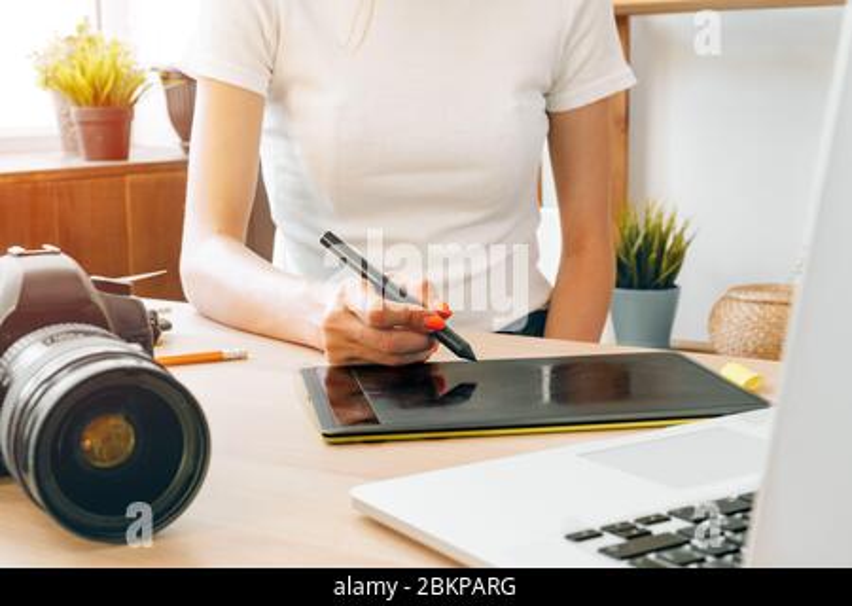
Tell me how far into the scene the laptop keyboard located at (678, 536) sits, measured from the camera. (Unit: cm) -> 88.8 cm
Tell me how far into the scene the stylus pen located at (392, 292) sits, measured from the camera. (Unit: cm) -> 124.3 cm
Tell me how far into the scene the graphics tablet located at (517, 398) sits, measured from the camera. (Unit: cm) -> 112.9 cm
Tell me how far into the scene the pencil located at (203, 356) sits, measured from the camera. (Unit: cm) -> 124.3 cm
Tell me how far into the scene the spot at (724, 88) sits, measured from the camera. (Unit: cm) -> 272.7 cm
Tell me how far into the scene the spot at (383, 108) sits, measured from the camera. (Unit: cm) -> 151.3 cm
